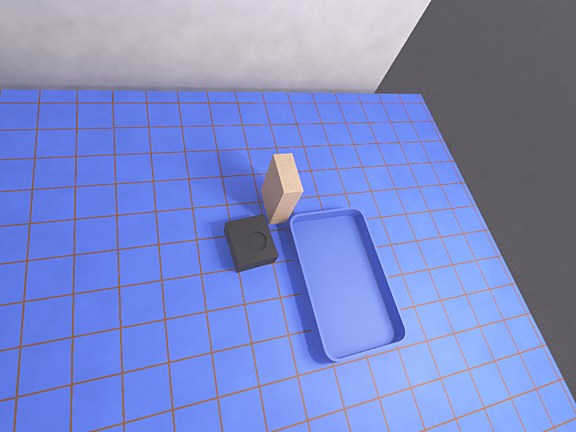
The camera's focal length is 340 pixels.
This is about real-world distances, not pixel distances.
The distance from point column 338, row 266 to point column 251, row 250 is 16 cm.
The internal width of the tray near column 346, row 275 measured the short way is 14 cm.
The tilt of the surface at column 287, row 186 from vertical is 90°.
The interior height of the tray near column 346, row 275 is 3 cm.
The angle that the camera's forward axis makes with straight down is 30°.
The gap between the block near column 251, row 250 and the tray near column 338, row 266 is 3 cm.
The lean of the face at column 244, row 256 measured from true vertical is 90°.
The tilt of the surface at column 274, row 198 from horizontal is 90°.
